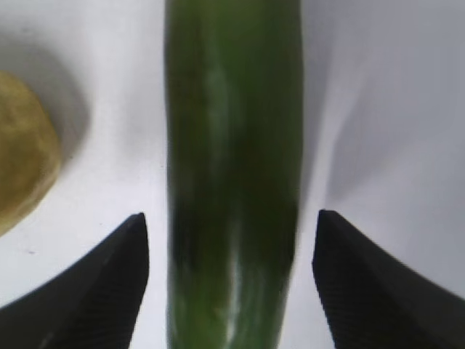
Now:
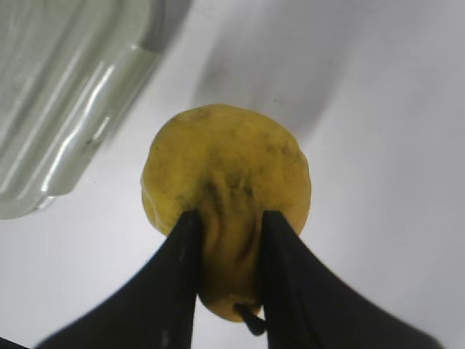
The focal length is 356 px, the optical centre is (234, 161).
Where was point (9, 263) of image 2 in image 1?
out of view
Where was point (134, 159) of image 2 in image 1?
out of view
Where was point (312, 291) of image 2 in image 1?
on the gripper
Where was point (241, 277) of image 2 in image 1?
moved
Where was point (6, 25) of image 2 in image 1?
out of view
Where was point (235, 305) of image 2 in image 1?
moved
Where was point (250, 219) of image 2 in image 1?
moved
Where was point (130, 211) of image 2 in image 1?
out of view
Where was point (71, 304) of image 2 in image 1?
out of view
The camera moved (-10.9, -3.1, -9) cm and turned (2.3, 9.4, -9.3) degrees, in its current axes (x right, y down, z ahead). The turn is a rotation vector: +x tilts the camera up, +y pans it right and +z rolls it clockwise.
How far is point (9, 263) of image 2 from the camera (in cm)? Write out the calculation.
Same point in image 1: out of view, so can't triangulate
Depth ~ 24.5 cm
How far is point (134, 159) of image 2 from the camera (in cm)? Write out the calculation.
Same point in image 1: out of view, so can't triangulate
Depth ~ 22.3 cm
